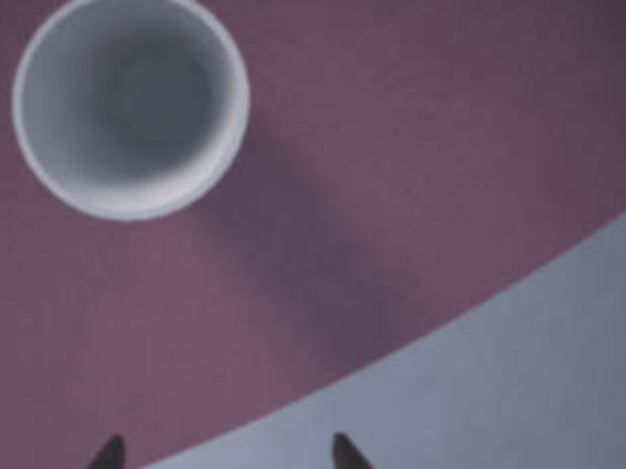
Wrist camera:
The cup at pixel (129, 101) sits 0.21 m from the camera.
With the point at (67, 53) set to zero depth, the point at (564, 75) sits at 0.11 m.
From the camera's viewpoint, the closer of the point at (119, 361) and the point at (29, 190) is the point at (29, 190).
Relative to the camera, the point at (427, 242) sits at a depth of 0.27 m.
From where the picture was taken, the point at (474, 244) is about 0.27 m away.
From where the picture was taken, the point at (431, 139) is about 0.25 m away.
The point at (29, 190) lies at a distance from the cup at pixel (129, 101) of about 0.07 m.
As the crow flies, the point at (474, 244) to the point at (427, 242) is 0.03 m.
